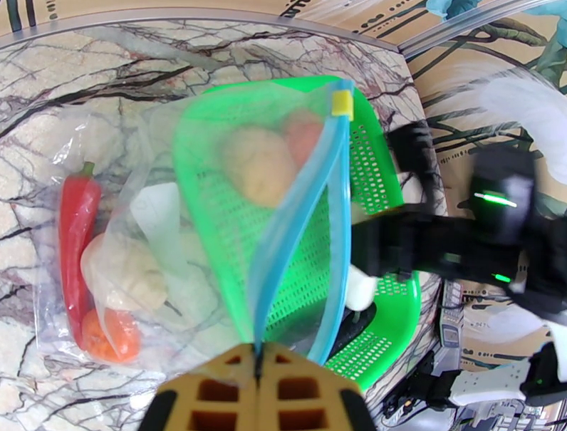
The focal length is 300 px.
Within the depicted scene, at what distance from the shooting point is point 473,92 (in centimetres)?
55.1

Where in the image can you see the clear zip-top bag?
[142,176]

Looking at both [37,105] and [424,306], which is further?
[424,306]

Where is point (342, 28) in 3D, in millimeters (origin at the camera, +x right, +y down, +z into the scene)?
(127, -375, 506)

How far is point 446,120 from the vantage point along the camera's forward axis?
2.084 feet

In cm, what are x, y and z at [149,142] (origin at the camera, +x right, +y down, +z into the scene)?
(-14.9, -8.2, 30.2)

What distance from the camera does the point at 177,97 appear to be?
1.073 feet

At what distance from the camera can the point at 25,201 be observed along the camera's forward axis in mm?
225

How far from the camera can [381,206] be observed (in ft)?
1.317

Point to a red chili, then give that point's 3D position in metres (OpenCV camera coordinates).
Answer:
(75, 219), at (-0.205, 0.005, 0.241)

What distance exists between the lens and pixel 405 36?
22.67 inches

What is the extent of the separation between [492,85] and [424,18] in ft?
0.722

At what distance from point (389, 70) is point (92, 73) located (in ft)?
1.916

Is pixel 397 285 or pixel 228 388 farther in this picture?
pixel 397 285

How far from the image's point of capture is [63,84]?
25.0 cm

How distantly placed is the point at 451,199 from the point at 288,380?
0.765 metres

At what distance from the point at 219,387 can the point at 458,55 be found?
77.8cm

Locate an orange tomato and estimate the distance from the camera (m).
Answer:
[112,332], 0.244 m

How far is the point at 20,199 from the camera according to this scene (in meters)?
0.221

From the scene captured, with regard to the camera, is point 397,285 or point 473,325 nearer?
point 397,285
